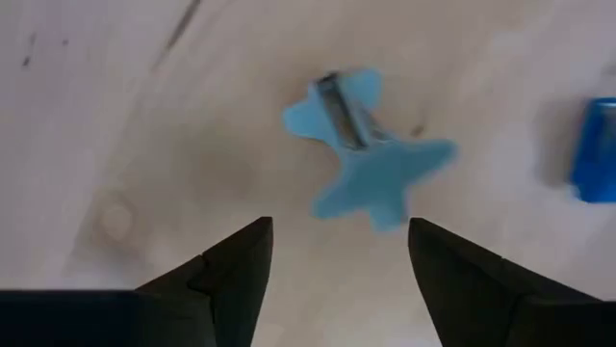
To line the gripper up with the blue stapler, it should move 4.2 inches right and 0.9 inches up.
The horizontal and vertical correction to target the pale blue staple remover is 0.2 inches right and 1.3 inches up.
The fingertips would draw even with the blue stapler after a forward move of 1.0 inches.
